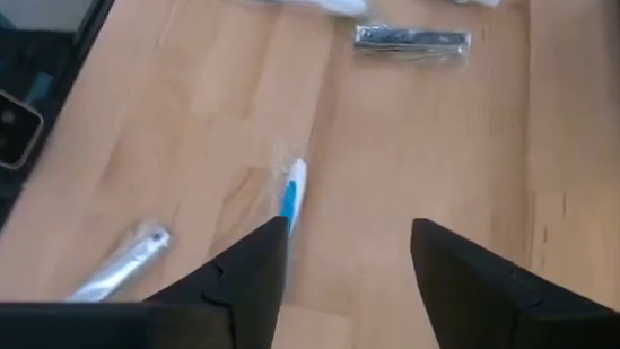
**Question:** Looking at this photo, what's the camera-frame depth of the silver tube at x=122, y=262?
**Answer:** approximately 226 millimeters

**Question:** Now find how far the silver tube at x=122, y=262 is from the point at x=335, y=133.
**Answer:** approximately 155 millimeters

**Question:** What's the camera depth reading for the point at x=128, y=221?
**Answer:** approximately 243 millimeters

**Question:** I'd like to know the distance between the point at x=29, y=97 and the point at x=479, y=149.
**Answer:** approximately 309 millimeters

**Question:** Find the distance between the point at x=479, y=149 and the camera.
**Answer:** approximately 227 millimeters

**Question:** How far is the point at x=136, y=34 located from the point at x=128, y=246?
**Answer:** approximately 172 millimeters

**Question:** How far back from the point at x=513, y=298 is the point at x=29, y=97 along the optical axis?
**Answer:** approximately 203 millimeters

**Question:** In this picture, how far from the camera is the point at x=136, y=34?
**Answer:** approximately 297 millimeters

